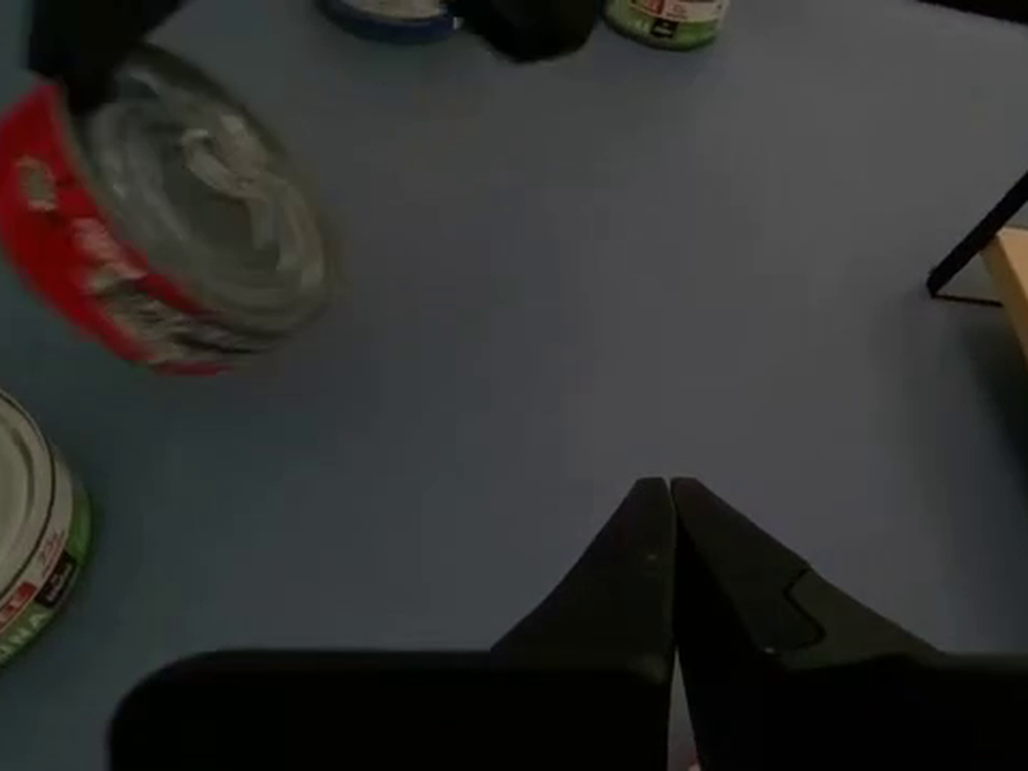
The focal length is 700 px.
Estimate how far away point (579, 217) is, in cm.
31.5
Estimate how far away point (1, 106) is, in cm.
27.2
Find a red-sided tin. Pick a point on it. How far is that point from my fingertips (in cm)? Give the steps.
Where the fingertips would meet: at (667, 507), depth ≈ 10.9 cm
Red-sided tin: at (144, 200), depth ≈ 16.2 cm
Forward = object depth − fingertip depth = 16.2 − 10.9 = 5.3 cm
Right of the fingertips ≈ -11.8 cm
Down from the fingertips ≈ -6.3 cm
Distance = √(forward² + right² + down²) = √(5.3² + (-11.8)² + (-6.3)²) = 14.4 cm
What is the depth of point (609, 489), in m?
0.25
